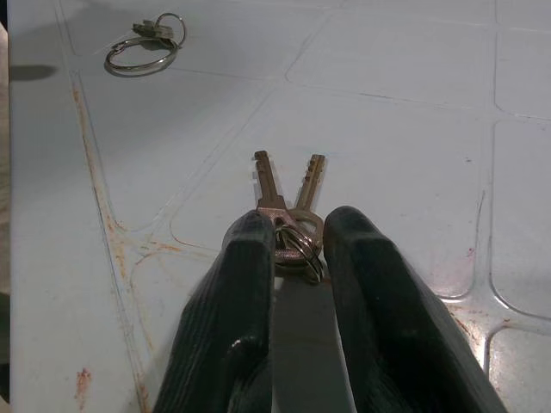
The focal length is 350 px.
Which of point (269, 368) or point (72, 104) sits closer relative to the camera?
point (269, 368)

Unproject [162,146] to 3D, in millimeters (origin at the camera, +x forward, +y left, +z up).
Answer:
(156, 50, 25)

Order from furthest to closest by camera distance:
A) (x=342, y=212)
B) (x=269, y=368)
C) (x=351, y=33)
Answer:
1. (x=351, y=33)
2. (x=342, y=212)
3. (x=269, y=368)

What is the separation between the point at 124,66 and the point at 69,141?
0.063 metres

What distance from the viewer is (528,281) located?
0.110 m

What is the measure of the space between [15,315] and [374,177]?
0.132m

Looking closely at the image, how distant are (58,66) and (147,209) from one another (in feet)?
0.426

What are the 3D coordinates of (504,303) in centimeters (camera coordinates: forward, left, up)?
(10.7, -7.1, -3.1)

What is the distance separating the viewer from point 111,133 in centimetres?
16.2

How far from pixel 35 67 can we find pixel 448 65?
23.7 centimetres

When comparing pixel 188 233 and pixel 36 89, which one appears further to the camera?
pixel 36 89

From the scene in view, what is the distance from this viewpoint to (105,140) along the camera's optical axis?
0.524 feet

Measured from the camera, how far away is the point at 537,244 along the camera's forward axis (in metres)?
0.118

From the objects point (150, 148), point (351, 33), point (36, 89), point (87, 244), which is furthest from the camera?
point (351, 33)

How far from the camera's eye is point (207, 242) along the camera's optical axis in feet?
0.406

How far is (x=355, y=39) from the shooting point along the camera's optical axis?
220 millimetres

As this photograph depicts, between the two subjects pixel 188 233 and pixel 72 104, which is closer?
pixel 188 233

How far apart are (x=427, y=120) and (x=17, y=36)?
252 millimetres

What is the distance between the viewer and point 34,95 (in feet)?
0.605

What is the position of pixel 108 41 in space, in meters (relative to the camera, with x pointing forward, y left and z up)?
(0.216, 0.103, 0.100)

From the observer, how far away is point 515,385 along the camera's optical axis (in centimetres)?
9.3

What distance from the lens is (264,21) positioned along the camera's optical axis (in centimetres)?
23.2

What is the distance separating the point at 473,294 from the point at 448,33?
0.190 m
